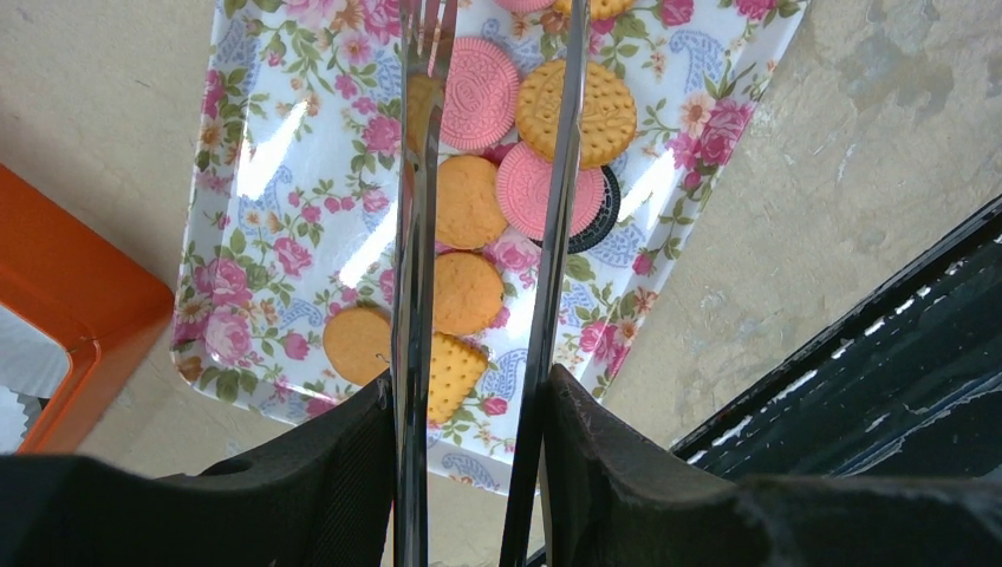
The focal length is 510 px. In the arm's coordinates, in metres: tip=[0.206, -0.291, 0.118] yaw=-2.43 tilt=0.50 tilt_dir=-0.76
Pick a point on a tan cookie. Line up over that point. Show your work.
Tan cookie: at (468, 280)
Going straight down, the gripper lands at: (502, 276)
Offset right in the image: about -0.016 m
Offset up in the image: about -0.002 m
Image right, in the arm's axes = (cos(yaw), sin(yaw)) = (cos(-2.43), sin(-2.43)) = (-0.757, -0.653)
Image up, in the arm's axes = (-sin(yaw), cos(yaw)) = (0.653, -0.757)
Move = offset right * image right + offset up * image up = -0.016 * (-0.757, -0.653) + (-0.002) * (0.653, -0.757) = (0.011, 0.012) m
Goal = tip + move = (0.206, -0.291) + (0.011, 0.012) = (0.217, -0.279) m
Distance to move = sqrt(0.011^2 + 0.012^2) = 0.016 m
Lined up already (within 0.02 m)? 0.016 < 0.02, so yes
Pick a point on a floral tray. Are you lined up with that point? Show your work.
Floral tray: at (293, 188)
Going straight down, the gripper lands at: (502, 276)
Offset right in the image: about -0.098 m
Offset up in the image: about 0.038 m
Image right, in the arm's axes = (cos(yaw), sin(yaw)) = (cos(-2.43), sin(-2.43)) = (-0.757, -0.653)
Image up, in the arm's axes = (-sin(yaw), cos(yaw)) = (0.653, -0.757)
Move = offset right * image right + offset up * image up = -0.098 * (-0.757, -0.653) + 0.038 * (0.653, -0.757) = (0.099, 0.035) m
Goal = tip + move = (0.206, -0.291) + (0.099, 0.035) = (0.305, -0.256) m
Distance to move = sqrt(0.099^2 + 0.035^2) = 0.105 m
Lined up (within 0.02 m)? 0.105 >= 0.02, so no
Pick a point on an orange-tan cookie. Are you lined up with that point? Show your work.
Orange-tan cookie: at (470, 223)
Going straight down, the gripper lands at: (502, 276)
Offset right in the image: about -0.015 m
Offset up in the image: about 0.024 m
Image right, in the arm's axes = (cos(yaw), sin(yaw)) = (cos(-2.43), sin(-2.43)) = (-0.757, -0.653)
Image up, in the arm's axes = (-sin(yaw), cos(yaw)) = (0.653, -0.757)
Move = offset right * image right + offset up * image up = -0.015 * (-0.757, -0.653) + 0.024 * (0.653, -0.757) = (0.027, -0.008) m
Goal = tip + move = (0.206, -0.291) + (0.027, -0.008) = (0.233, -0.299) m
Distance to move = sqrt(0.027^2 + (-0.008)^2) = 0.028 m
Lined up (within 0.02 m)? 0.028 >= 0.02, so no
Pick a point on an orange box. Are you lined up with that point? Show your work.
Orange box: at (78, 289)
Going straight down, the gripper lands at: (502, 276)
Offset right in the image: about -0.186 m
Offset up in the image: about -0.003 m
Image right, in the arm's axes = (cos(yaw), sin(yaw)) = (cos(-2.43), sin(-2.43)) = (-0.757, -0.653)
Image up, in the arm's axes = (-sin(yaw), cos(yaw)) = (0.653, -0.757)
Move = offset right * image right + offset up * image up = -0.186 * (-0.757, -0.653) + (-0.003) * (0.653, -0.757) = (0.139, 0.124) m
Goal = tip + move = (0.206, -0.291) + (0.139, 0.124) = (0.345, -0.167) m
Distance to move = sqrt(0.139^2 + 0.124^2) = 0.186 m
Lined up (within 0.02 m)? 0.186 >= 0.02, so no
